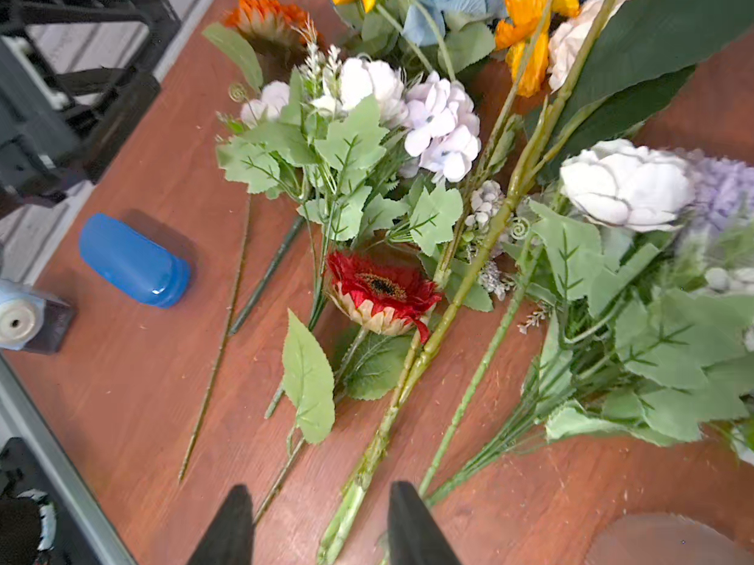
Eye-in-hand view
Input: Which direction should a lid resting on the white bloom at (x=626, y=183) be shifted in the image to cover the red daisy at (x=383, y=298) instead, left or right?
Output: Left
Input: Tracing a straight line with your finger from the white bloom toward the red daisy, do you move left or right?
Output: Left
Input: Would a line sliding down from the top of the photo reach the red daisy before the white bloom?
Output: No
